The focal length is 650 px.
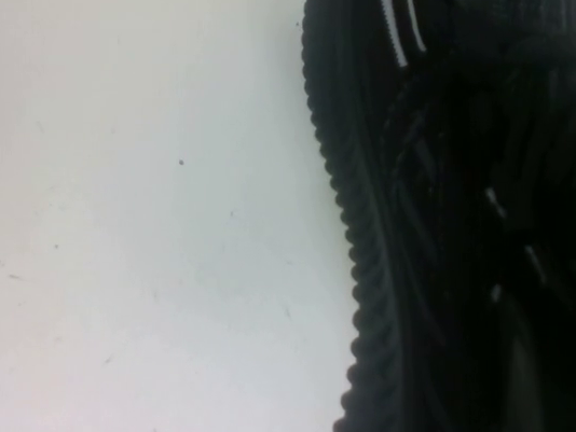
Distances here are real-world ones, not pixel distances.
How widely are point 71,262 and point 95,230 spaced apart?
0.078 feet

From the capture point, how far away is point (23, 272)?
1.174ft

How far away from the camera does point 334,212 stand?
0.464 m

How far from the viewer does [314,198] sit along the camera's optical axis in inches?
18.15

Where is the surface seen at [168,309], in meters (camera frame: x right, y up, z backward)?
(-0.070, -0.055, -0.385)

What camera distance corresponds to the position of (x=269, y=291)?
0.418 metres

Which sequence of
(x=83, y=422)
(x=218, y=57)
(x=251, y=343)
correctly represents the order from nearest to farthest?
(x=83, y=422), (x=251, y=343), (x=218, y=57)

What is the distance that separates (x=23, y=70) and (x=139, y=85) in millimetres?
70

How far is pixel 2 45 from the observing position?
1.310 feet

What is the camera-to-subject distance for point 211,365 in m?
0.385

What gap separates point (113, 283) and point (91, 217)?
0.042 metres

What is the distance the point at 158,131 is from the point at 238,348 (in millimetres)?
149

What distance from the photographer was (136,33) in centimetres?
44.5

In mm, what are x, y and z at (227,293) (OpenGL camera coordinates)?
(-38, -48, -405)

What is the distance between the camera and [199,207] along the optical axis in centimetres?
41.8

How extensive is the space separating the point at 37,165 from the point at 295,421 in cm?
21.5

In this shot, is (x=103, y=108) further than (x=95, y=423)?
Yes

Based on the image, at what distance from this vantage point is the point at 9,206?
36.7 cm

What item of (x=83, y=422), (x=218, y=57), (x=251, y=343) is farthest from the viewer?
(x=218, y=57)

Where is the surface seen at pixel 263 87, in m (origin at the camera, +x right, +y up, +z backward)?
(-0.018, 0.095, -0.476)

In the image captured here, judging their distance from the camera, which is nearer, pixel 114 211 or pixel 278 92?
pixel 114 211

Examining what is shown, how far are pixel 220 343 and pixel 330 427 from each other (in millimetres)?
87

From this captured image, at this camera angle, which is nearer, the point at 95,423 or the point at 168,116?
the point at 95,423
